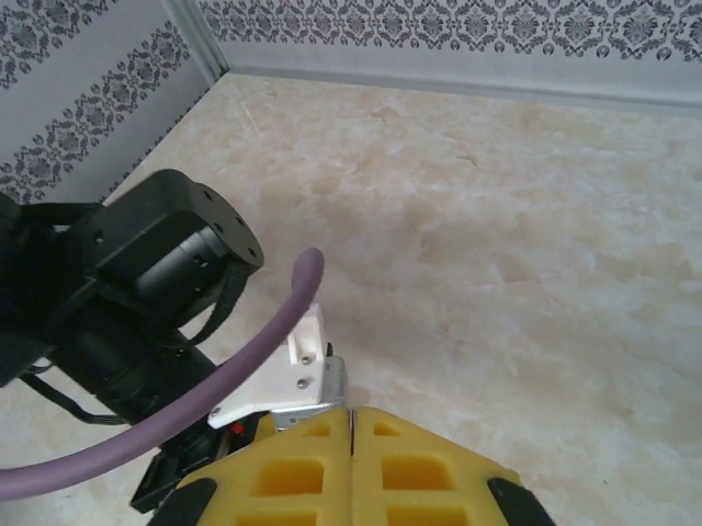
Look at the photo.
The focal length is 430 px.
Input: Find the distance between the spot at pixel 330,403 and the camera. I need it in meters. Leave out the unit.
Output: 0.231
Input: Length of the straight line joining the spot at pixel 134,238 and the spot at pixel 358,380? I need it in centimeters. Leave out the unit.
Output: 25.7
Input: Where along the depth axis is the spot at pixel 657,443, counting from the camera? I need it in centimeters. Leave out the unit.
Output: 31.0
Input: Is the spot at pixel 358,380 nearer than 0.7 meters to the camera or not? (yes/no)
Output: Yes.
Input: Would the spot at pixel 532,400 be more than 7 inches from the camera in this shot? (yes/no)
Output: Yes.
